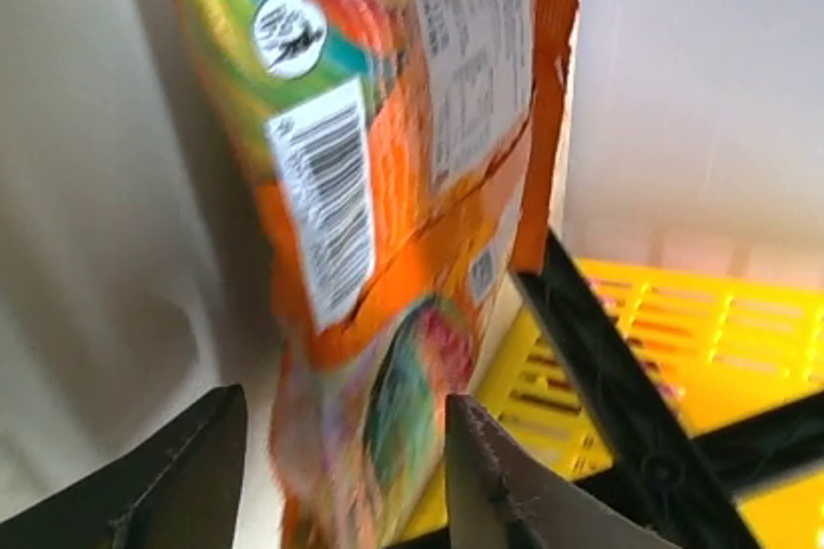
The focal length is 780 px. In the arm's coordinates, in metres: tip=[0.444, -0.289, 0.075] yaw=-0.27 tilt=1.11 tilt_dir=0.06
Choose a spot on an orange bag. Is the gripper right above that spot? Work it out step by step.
Orange bag: at (379, 67)
Going straight down, the gripper lands at: (342, 417)
Gap right in the image ≈ 0.009 m
Gap up in the image ≈ 0.065 m
Image right, in the arm's axes = (cos(yaw), sin(yaw)) = (cos(-0.27), sin(-0.27)) = (0.964, -0.267)
Image up, in the arm's axes = (-sin(yaw), cos(yaw)) = (0.267, 0.964)
Move = gap right * image right + gap up * image up = 0.009 * (0.964, -0.267) + 0.065 * (0.267, 0.964) = (0.026, 0.060) m
Goal = tip + move = (0.444, -0.289) + (0.026, 0.060) = (0.470, -0.229) m
Length of the move = sqrt(0.026^2 + 0.060^2) = 0.065 m
Lined up (within 0.02 m)? 0.065 >= 0.02, so no
